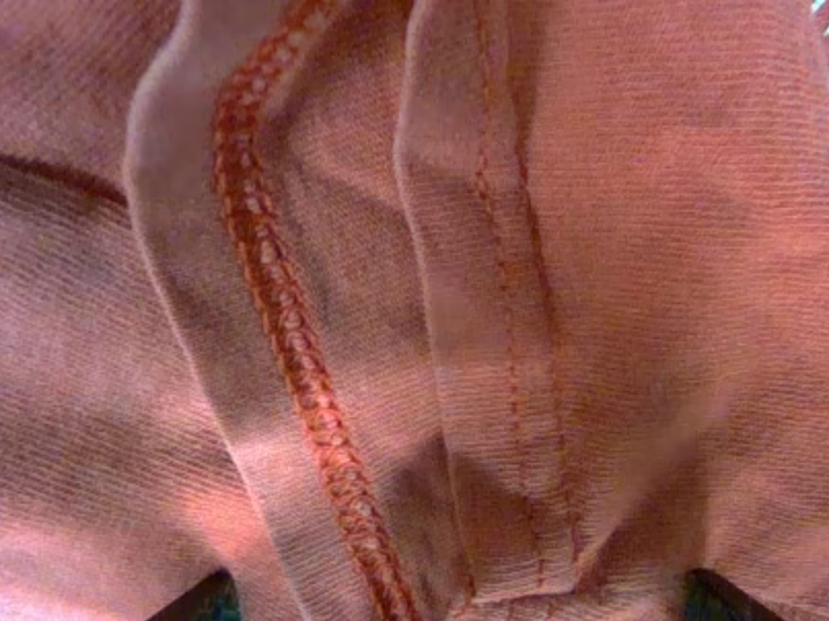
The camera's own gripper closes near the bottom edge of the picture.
> How far across, left or right, is the shirt seen at (13,412) from the jaws? Roughly is fine. Write numbers in words.
left: five centimetres
